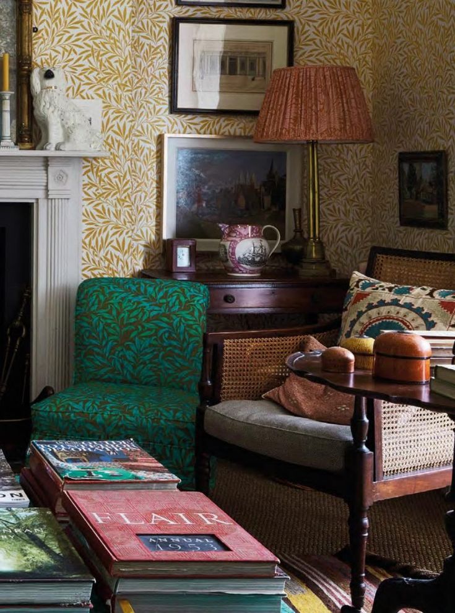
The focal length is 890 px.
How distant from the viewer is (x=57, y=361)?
12.5 ft

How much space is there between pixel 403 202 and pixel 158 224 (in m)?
1.10

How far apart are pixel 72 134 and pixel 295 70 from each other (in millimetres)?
955

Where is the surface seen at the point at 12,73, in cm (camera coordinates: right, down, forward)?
(-90, -98, 372)

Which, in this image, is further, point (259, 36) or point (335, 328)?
point (259, 36)

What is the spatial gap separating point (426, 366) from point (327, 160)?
7.90ft

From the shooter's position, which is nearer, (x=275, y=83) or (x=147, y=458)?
(x=147, y=458)

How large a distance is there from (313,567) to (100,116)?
2.11 m

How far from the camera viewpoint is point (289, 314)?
413 centimetres

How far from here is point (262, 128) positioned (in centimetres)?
366

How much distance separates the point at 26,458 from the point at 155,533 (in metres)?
2.17

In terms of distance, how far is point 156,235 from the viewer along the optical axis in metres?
4.05

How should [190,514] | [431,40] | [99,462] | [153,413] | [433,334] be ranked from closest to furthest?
1. [190,514]
2. [99,462]
3. [433,334]
4. [153,413]
5. [431,40]

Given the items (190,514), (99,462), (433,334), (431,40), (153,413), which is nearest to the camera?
(190,514)

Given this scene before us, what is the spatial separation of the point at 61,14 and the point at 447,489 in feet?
8.11

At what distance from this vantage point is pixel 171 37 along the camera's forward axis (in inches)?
157

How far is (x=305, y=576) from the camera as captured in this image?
257 centimetres

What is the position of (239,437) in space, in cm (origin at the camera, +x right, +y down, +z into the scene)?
(4, 40, 269)

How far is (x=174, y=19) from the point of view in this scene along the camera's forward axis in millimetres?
3971

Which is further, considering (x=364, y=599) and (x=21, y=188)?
(x=21, y=188)

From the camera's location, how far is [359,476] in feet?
7.68

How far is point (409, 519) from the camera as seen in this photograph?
3123 mm

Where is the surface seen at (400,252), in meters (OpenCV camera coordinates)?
(0.64, -0.20, 3.30)
